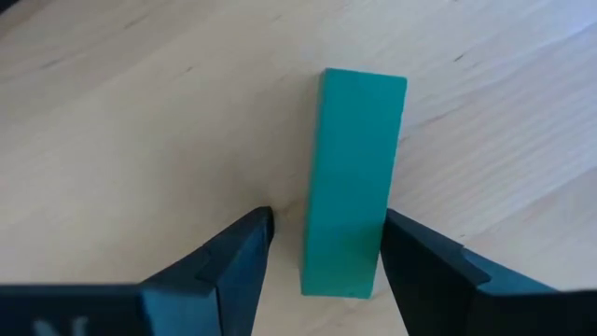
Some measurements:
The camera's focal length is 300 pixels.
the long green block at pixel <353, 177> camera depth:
89 millimeters
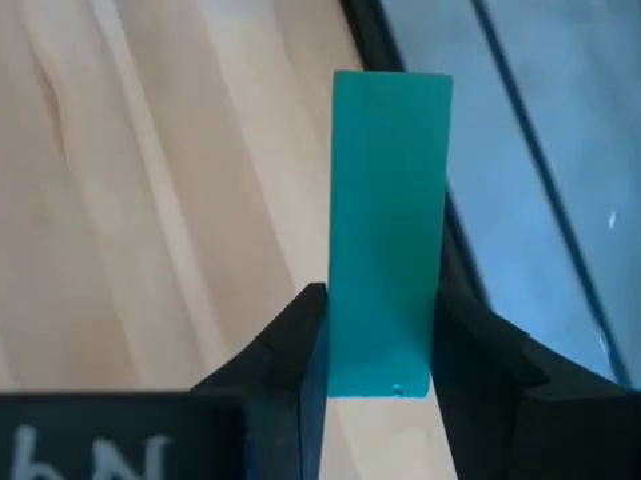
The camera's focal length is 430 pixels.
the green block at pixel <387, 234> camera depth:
93 millimeters
